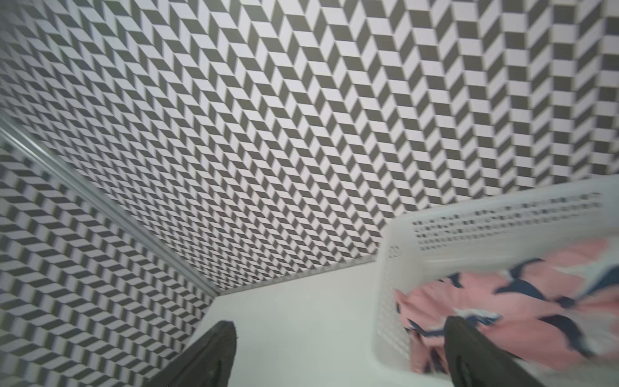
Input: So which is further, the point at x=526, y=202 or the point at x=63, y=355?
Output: The point at x=63, y=355
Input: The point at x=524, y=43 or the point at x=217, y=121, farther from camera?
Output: The point at x=217, y=121
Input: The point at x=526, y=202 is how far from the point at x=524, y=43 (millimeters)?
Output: 209 mm
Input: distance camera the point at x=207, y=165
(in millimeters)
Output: 483 mm
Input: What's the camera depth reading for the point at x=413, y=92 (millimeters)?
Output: 327 mm
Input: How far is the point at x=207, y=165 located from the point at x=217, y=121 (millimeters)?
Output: 110 mm
